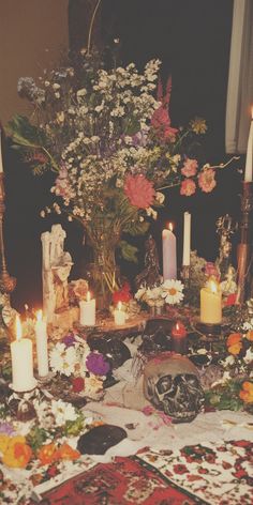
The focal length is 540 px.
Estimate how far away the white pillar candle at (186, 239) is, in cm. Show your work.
Endpoints: (187, 211), (186, 266)
True span ≈ 20.7 cm
Apparent span = √((187 - 186)² + (266 - 211)²) = 55 px
Distance = focal length · true span / apparent span = 540 · 20.7 / 55 = 203.2 cm
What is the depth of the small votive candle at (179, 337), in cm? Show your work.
Endpoints: (179, 320), (179, 353)
True span ≈ 9.2 cm
Apparent span = 353 - 320 = 33 px
Distance = focal length · true span / apparent span = 540 · 9.2 / 33 = 150.5 cm
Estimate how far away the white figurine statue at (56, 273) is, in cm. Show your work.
Endpoints: (56, 223), (58, 310)
True span ≈ 31.2 cm
Apparent span = √((58 - 56)² + (310 - 223)²) = 87 px
Distance = focal length · true span / apparent span = 540 · 31.2 / 87 = 193.7 cm
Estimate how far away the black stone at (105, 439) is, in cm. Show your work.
Endpoints: (81, 454), (118, 426)
True span ≈ 11.3 cm
Apparent span = √((118 - 81)² + (454 - 426)²) = 46 px
Distance = focal length · true span / apparent span = 540 · 11.3 / 46 = 132.7 cm
